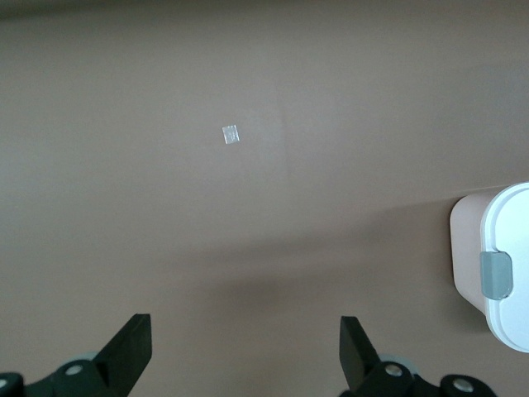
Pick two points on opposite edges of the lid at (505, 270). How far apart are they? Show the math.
Actual size ≈ 21.1 cm
Edge pixels: (505, 190), (505, 342)
Size in pixels = 342 - 190 = 152 px
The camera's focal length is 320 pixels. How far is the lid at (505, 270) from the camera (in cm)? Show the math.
Depth = focal length × actual size / size in pixels = 320 × 21.1 / 152 = 44.4 cm
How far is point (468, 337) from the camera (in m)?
0.582
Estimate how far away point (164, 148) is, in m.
0.557
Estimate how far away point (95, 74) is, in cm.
54.6
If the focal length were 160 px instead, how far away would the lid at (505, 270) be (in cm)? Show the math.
Depth = focal length × actual size / size in pixels = 160 × 21.1 / 152 = 22.2 cm
